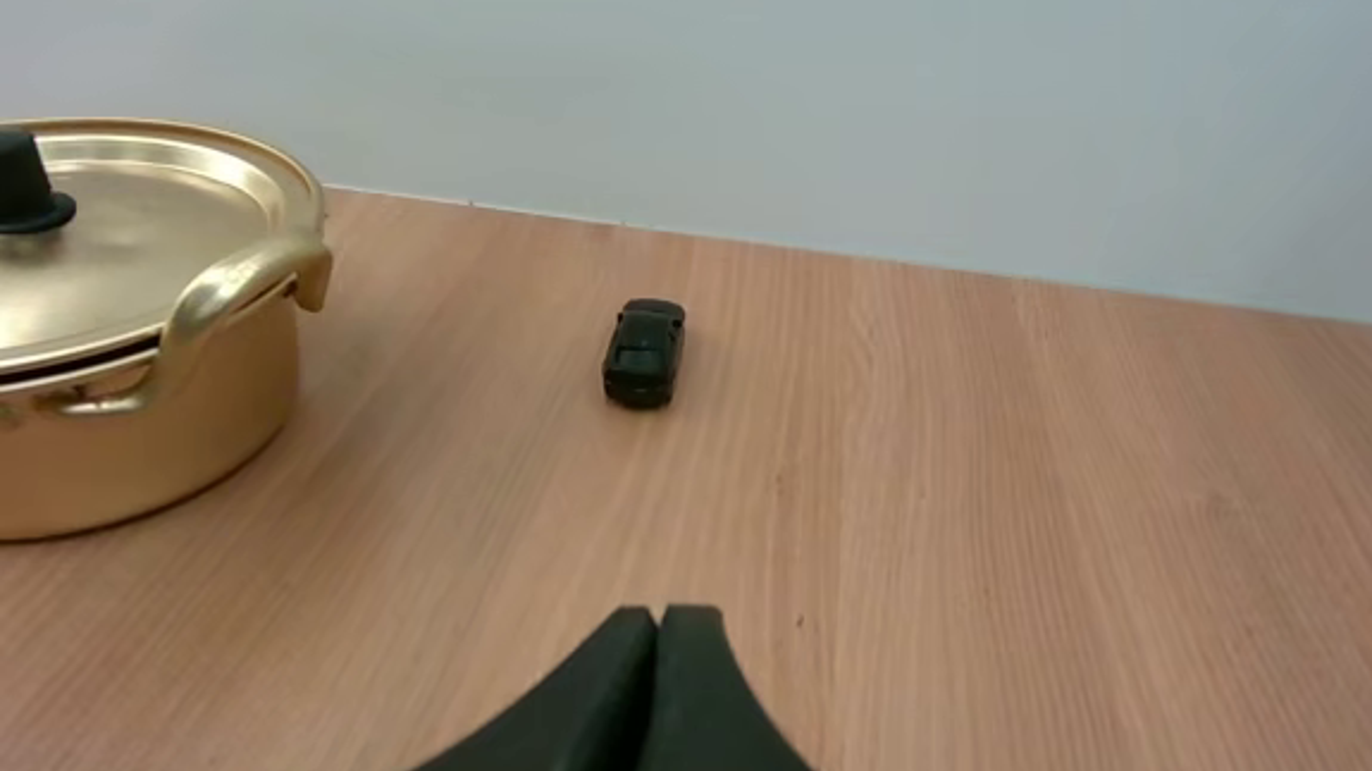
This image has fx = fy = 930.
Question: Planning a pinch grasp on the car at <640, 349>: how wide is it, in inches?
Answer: roughly 1.1 in

